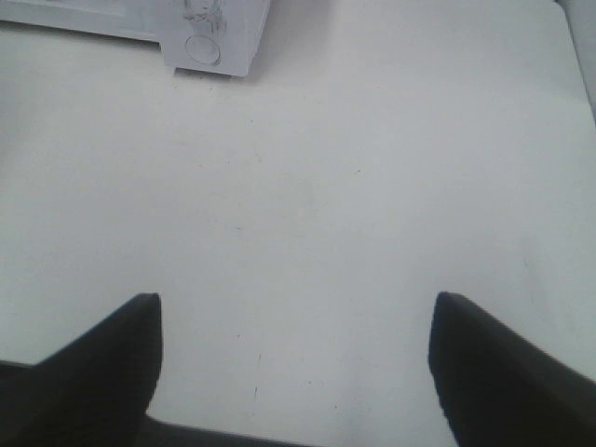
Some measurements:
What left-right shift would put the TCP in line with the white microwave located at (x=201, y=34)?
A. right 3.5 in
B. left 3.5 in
B.
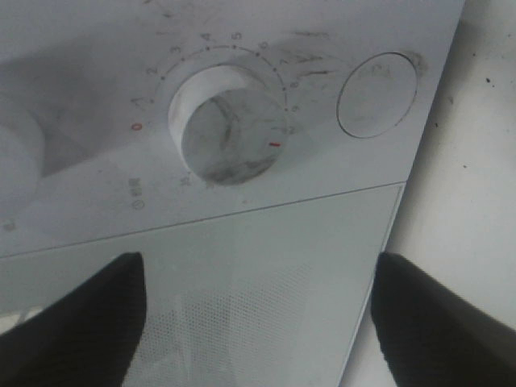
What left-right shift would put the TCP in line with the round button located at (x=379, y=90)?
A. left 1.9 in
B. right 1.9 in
B.
